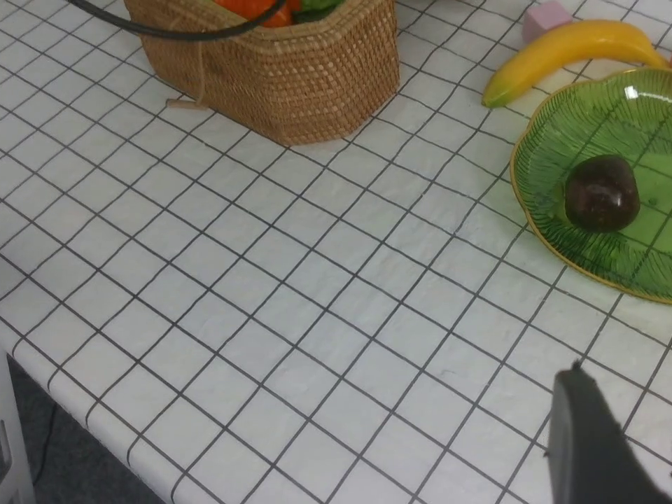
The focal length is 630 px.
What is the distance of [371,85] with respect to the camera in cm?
61.3

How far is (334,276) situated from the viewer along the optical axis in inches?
21.34

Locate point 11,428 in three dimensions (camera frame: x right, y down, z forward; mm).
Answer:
(-287, 158, 591)

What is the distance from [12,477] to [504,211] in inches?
19.68

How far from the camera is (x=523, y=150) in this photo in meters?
0.55

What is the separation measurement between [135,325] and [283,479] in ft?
0.61

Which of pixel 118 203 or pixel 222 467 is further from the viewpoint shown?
pixel 118 203

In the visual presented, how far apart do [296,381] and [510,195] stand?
251 mm

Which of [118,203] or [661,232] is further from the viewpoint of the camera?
[118,203]

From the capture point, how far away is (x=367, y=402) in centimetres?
47.6

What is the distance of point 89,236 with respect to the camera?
1.979 feet

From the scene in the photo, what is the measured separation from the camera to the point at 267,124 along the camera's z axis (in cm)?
62.3

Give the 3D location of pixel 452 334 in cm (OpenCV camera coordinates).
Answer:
(9.2, 6.5, 49.7)

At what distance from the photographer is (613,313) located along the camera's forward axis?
0.48m

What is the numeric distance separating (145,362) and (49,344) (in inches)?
3.39

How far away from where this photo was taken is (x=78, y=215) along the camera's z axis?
2.034ft

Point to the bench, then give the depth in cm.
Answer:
[278,281], 54.8 cm

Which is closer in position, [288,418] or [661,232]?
[288,418]
